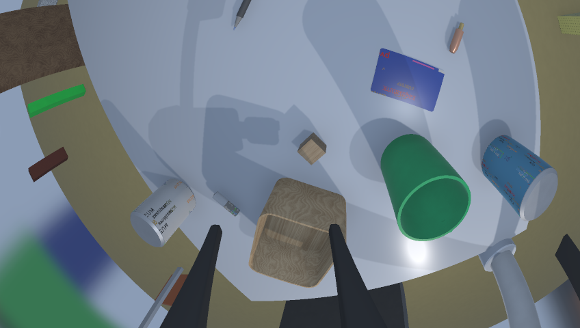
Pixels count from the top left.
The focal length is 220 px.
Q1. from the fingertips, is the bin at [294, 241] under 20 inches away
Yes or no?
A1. yes

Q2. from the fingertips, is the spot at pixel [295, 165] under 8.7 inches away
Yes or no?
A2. yes

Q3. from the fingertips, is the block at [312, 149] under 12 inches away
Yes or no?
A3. yes

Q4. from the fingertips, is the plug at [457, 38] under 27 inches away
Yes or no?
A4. yes

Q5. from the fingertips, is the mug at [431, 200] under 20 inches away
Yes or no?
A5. yes

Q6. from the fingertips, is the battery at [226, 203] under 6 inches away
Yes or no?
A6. no

